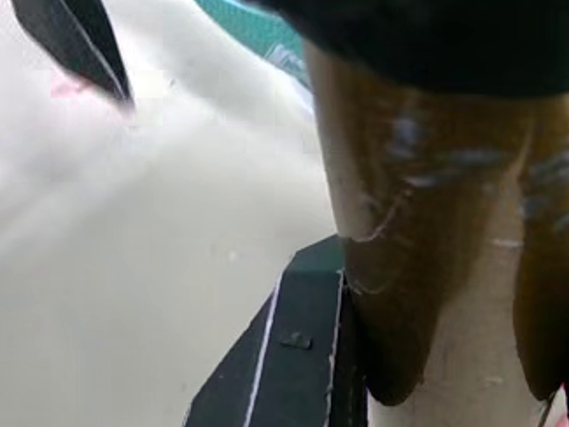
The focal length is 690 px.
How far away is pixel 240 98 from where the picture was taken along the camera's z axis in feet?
0.787

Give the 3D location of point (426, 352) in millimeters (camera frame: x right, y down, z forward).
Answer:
(15, 14, 68)

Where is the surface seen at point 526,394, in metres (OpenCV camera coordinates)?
(0.027, 0.020, 0.074)

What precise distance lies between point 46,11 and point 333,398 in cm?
15.0

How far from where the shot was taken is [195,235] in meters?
0.210

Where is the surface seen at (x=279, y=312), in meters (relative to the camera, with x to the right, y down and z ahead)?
(0.000, 0.010, 0.069)

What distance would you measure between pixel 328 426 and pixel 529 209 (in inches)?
0.98

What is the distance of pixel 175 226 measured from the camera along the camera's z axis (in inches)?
8.44

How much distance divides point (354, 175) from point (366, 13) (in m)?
0.015

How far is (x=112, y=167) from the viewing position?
0.234 m

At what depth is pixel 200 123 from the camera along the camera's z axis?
23.7 centimetres

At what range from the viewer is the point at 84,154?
23.9cm

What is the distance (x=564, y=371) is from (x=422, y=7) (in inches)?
1.99

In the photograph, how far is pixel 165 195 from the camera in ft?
0.729

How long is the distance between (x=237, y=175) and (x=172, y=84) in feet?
0.167

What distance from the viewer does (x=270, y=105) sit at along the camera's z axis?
0.772ft

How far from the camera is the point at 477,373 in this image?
6.9 centimetres
